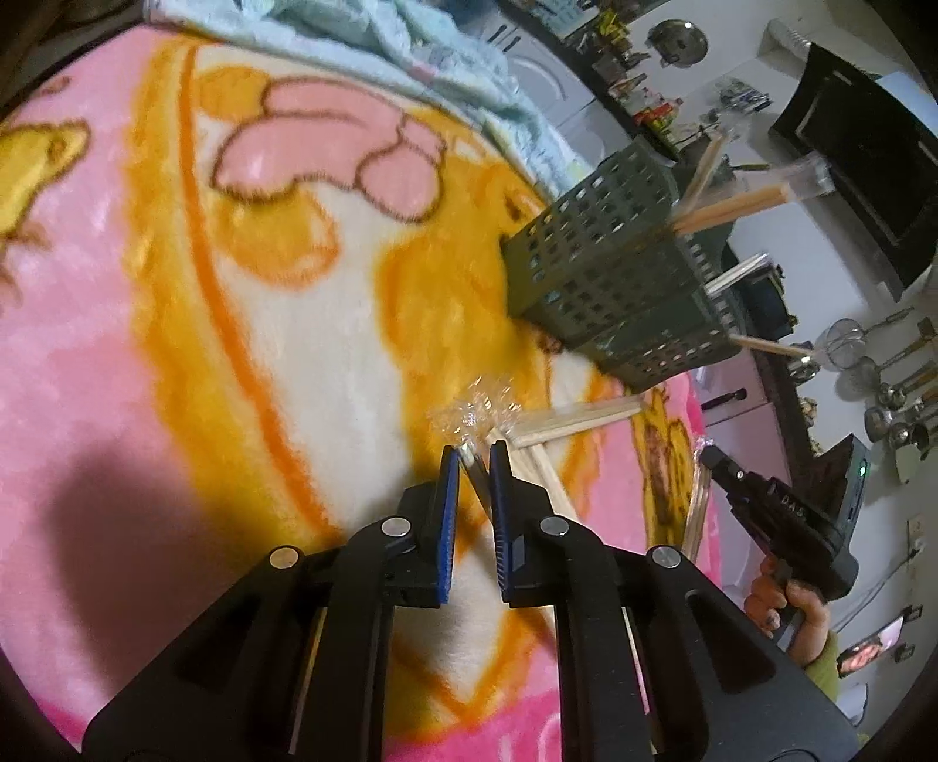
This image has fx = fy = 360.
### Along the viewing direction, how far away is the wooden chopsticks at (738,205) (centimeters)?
Estimated at 11.1 centimetres.

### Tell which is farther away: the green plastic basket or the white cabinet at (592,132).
The white cabinet is farther.

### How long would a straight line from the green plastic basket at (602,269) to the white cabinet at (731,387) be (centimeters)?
Estimated: 54.2 centimetres.

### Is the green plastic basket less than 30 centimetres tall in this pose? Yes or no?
Yes.

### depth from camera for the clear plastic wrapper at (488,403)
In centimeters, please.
The clear plastic wrapper at (488,403) sits about 17.1 centimetres away.

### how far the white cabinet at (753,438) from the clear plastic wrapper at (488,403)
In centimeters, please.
57.9 centimetres or so.

